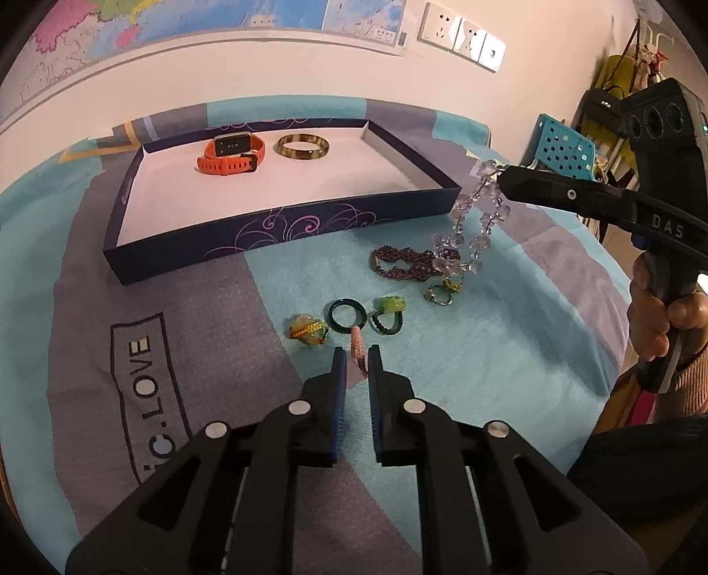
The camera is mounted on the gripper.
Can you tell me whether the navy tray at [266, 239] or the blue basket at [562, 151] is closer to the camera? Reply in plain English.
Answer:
The closer one is the navy tray.
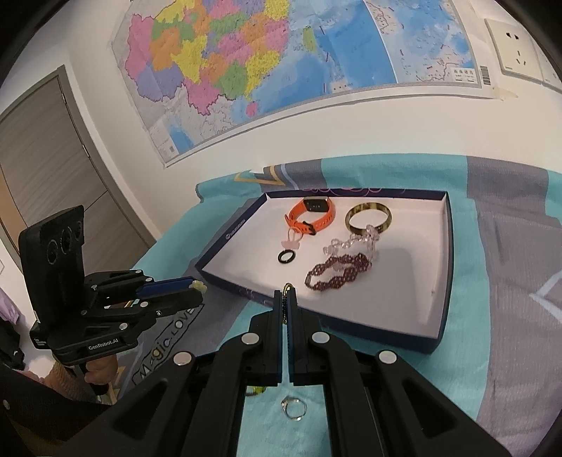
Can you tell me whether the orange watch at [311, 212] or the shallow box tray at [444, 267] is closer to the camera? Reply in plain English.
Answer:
The closer one is the shallow box tray.
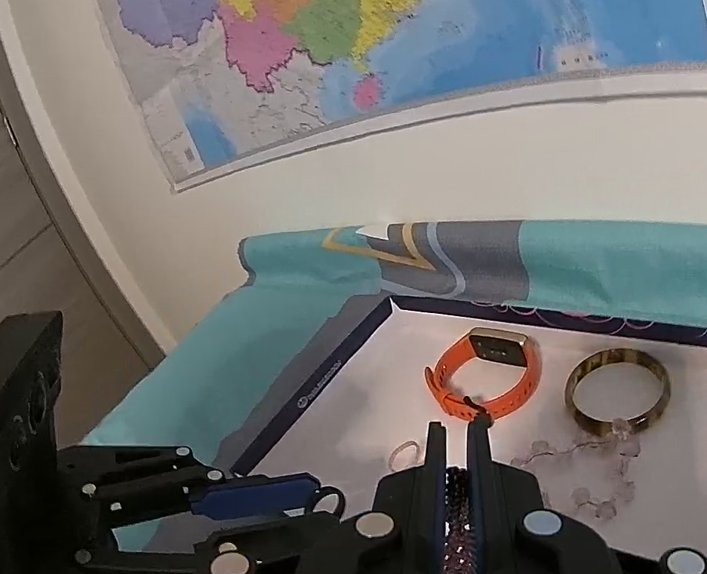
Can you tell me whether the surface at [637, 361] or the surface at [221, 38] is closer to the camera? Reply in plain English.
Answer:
The closer one is the surface at [637, 361].
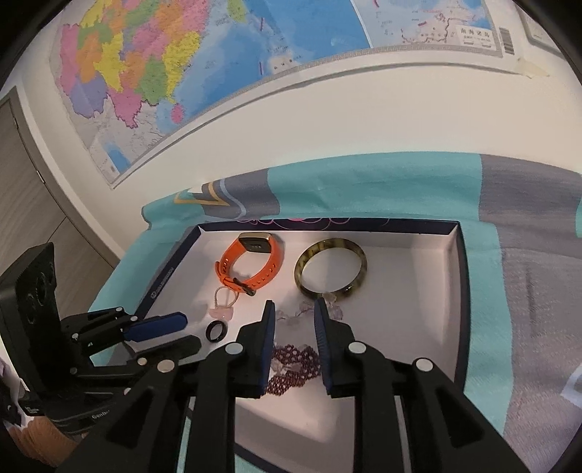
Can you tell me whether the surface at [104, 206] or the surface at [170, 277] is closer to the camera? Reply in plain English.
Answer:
The closer one is the surface at [170, 277].
